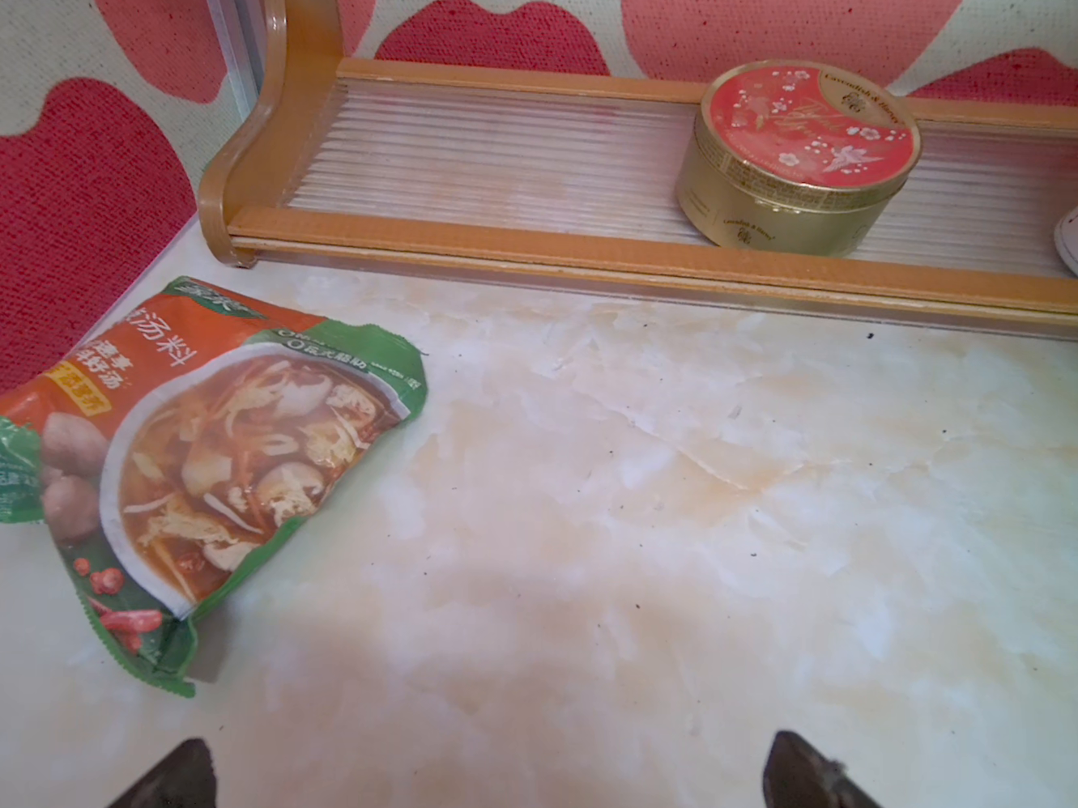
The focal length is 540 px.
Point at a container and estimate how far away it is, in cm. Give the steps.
Pixel: (807, 144)
Edges: (693, 132), (898, 190)
Apparent span = √((898 - 693)² + (190 - 132)²) = 213 px
Actual span ≈ 8.9 cm
Depth = focal length · actual span / apparent span = 540 · 8.9 / 213 = 22.6 cm
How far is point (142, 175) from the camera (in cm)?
32.6
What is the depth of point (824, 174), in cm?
23.2
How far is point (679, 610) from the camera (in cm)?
16.6
